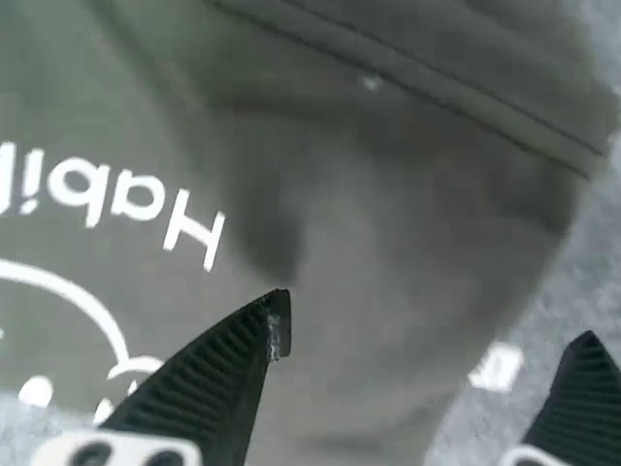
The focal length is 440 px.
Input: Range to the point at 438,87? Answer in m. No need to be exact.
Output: 0.12
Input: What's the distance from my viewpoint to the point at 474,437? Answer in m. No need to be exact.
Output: 0.18
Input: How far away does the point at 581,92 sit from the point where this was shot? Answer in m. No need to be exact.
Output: 0.12
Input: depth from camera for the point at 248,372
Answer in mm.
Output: 101
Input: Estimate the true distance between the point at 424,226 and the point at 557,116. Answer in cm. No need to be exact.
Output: 5
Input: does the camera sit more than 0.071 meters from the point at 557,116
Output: yes
